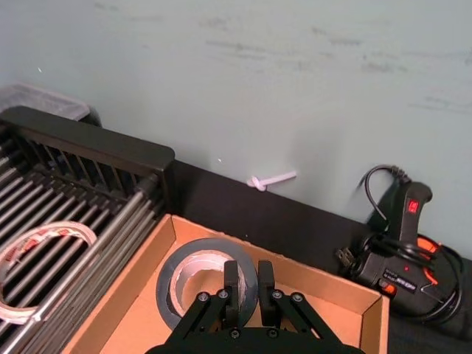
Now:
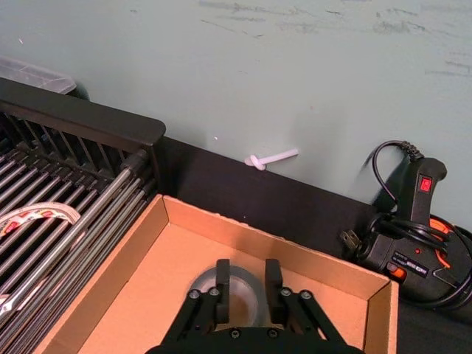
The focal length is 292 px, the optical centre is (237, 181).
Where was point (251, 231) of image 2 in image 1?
[253, 248]
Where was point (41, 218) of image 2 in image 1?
[58, 236]
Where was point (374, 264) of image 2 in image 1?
[367, 280]
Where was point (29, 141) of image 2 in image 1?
[46, 163]
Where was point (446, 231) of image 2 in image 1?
[433, 250]
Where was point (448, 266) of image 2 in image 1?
[435, 282]
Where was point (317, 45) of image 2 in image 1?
[312, 81]
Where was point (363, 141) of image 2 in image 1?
[356, 165]
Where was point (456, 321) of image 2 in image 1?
[445, 335]
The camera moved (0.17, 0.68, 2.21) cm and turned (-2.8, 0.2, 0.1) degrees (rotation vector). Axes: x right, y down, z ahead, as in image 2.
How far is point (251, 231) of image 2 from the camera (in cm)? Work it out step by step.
Match in image 1: (253, 248)
Lens distortion: small
Corrected for the turn = (253, 248) rotated by (2.8, -0.2, -0.1) degrees = (252, 233)
Disparity in y = 233 − 231 = 2 px, too small to triangulate
Depth by eye ≈ 23.5 cm
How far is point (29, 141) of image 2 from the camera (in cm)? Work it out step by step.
Match in image 1: (46, 163)
Lens distortion: small
Corrected for the turn = (46, 163) rotated by (2.8, -0.2, -0.1) degrees = (44, 149)
Disparity in x = 44 − 29 = 15 px
Pixels from centre = 44 − 237 = -193 px
Depth = (focal length × move right − pixels from centre × move ahead) ÷ disparity = (292 × 0.17 − (-193) × 2.21) ÷ 15 = (49.64 − (-426.53)) ÷ 15 = 476.17 ÷ 15 = 31.7 cm
